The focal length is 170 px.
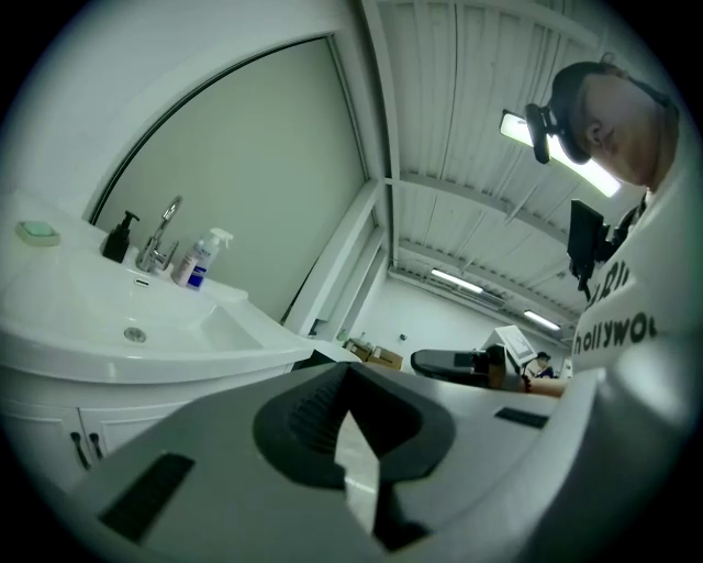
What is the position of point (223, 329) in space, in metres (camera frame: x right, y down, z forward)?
(-0.451, 0.167, 0.494)

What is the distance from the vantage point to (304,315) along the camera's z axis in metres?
1.535

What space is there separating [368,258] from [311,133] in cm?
191.3

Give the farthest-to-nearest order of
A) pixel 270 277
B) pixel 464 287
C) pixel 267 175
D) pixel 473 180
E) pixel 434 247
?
pixel 464 287 → pixel 434 247 → pixel 473 180 → pixel 270 277 → pixel 267 175

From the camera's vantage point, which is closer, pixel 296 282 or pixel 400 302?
pixel 296 282

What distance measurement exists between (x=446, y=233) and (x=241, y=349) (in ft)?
10.041

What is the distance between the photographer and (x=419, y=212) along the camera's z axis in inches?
94.95

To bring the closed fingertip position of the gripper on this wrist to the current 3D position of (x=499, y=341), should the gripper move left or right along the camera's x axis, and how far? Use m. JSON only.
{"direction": "right", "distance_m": 0.200}

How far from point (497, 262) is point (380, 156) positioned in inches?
105.60

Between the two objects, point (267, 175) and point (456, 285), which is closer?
point (267, 175)

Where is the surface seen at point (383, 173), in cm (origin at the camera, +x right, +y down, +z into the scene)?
(40.9, -133.9, 179.6)

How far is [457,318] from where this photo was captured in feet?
12.511

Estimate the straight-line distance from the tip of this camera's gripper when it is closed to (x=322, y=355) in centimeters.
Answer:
99.7

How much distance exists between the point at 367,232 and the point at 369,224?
0.421 feet

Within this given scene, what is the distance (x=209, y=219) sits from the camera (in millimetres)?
641

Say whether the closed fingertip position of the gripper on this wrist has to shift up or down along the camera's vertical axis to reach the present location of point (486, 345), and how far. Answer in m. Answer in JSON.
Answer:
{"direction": "down", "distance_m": 0.045}

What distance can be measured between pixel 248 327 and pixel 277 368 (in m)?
0.179

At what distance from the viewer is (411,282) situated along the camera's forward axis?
4.126 metres

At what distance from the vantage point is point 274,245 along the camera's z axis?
1.105 metres

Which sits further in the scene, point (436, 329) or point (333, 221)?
point (436, 329)

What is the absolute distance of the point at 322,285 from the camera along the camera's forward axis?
1.588m

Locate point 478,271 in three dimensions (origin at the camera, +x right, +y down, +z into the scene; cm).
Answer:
(253.1, -22.4, 280.5)

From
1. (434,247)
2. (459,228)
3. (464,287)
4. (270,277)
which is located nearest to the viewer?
(270,277)

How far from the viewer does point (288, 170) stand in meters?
0.924

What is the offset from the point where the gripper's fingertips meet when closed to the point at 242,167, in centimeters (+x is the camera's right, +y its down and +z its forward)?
(-56.8, -64.8, 55.6)

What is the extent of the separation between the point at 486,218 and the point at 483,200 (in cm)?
48.4

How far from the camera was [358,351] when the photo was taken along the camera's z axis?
2.933 m
